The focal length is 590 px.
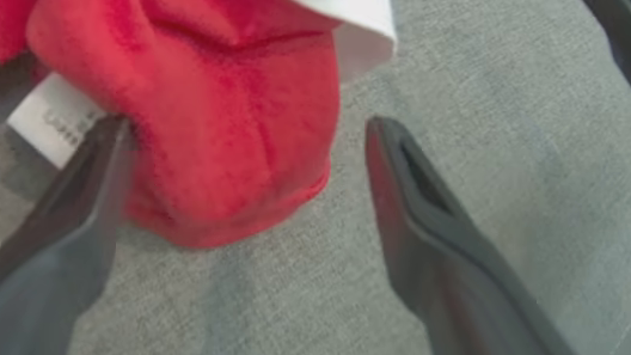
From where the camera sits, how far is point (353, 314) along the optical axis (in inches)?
7.03

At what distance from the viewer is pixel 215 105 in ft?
0.382

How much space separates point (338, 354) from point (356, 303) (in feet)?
0.052

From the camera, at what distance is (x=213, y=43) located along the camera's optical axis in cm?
11.5

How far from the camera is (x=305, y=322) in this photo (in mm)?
168

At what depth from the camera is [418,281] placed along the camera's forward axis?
0.293 feet

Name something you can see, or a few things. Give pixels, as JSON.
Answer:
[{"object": "white label", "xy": [54, 115]}, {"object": "bunched red hem", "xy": [207, 86]}]

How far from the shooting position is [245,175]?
0.121m

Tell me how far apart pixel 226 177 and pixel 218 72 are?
22 millimetres

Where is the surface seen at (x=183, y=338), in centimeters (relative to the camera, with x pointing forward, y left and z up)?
(14.5, 3.2, -3.9)

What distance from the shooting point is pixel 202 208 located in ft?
0.390

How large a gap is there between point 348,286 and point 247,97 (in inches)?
3.16

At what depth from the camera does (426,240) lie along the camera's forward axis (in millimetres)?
85

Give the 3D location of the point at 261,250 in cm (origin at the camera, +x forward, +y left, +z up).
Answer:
(16.3, 1.5, -2.0)
